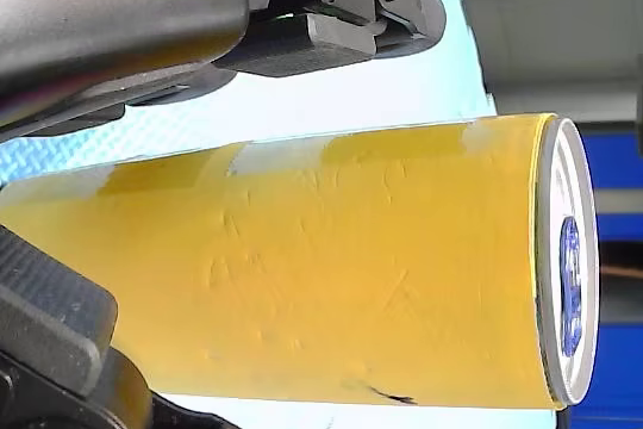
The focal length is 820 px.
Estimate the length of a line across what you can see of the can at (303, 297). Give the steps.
Physical span ≈ 4.5 cm
Endpoints: (291, 141), (311, 399)
Apparent span = √((311 − 291)² + (399 − 141)²) = 259 px
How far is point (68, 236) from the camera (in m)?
0.150
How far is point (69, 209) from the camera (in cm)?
15.3
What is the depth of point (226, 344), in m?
0.137
